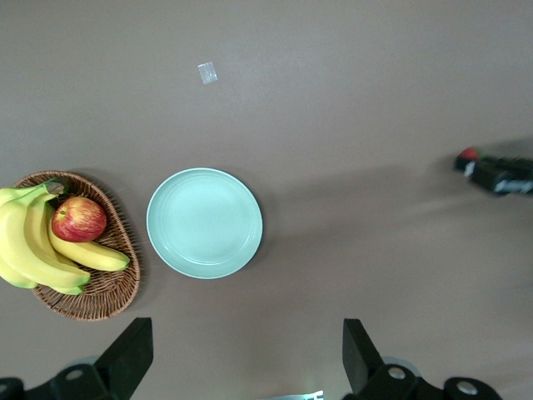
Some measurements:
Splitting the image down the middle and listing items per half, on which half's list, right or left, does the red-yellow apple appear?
left

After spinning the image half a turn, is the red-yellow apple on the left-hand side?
no

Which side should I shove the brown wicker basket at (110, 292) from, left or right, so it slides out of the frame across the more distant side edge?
left

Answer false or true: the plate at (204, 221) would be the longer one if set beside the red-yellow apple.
true

